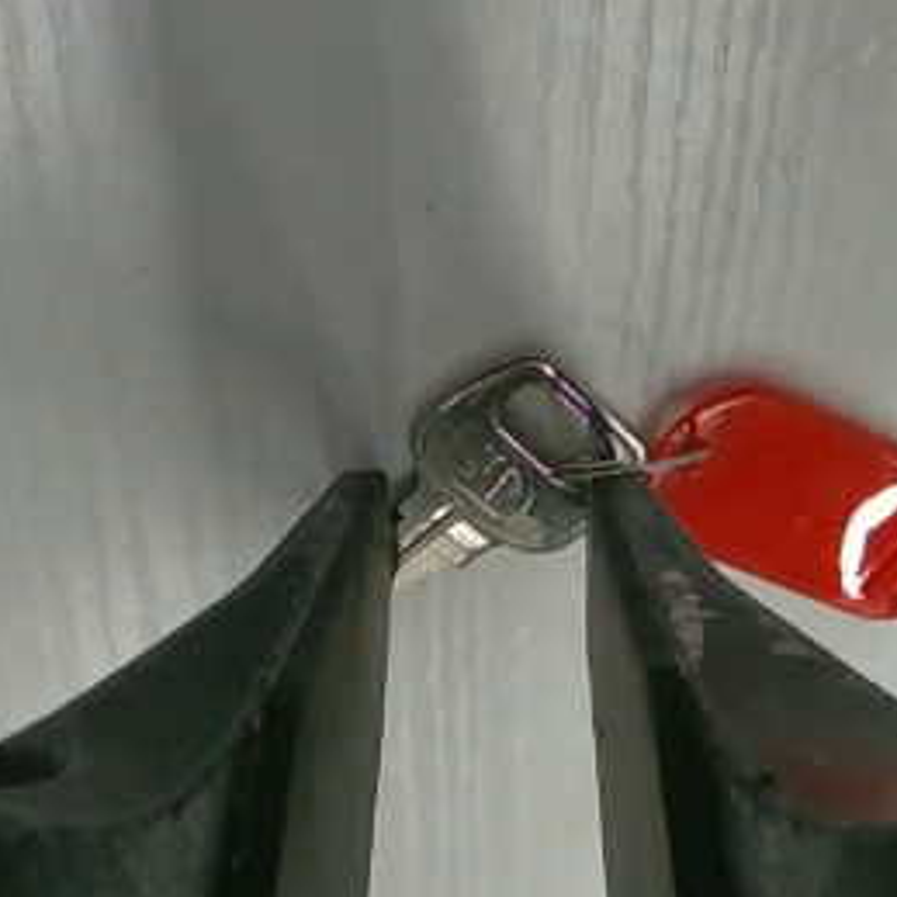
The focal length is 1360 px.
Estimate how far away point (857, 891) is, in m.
0.04
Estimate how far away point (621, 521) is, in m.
0.12
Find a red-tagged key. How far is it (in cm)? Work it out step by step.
Position in the image: (801, 496)
Endpoints: (779, 584), (853, 423)
Size in the image = √((853 - 779)² + (584 - 423)²) = 177 px
Actual size ≈ 2.2 cm
Distance = focal length × actual size / size in the image = 1360 × 2.2 / 177 = 16.9 cm
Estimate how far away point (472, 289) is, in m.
0.14
